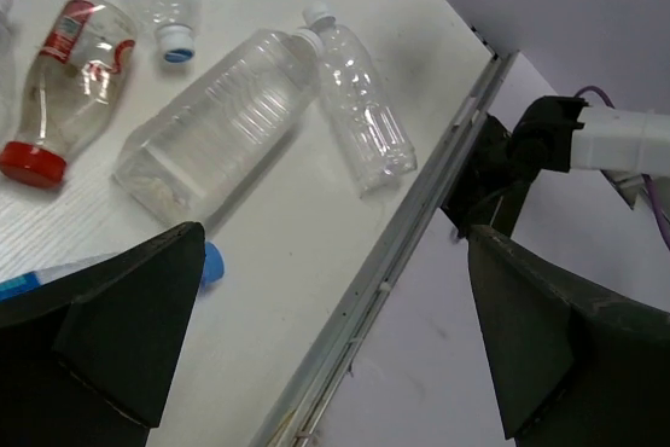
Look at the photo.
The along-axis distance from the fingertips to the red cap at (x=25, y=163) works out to 12.8 cm.
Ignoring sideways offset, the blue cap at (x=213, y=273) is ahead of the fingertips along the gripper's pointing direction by 9.2 cm.
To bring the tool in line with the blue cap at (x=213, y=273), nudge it left.
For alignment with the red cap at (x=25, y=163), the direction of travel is left.
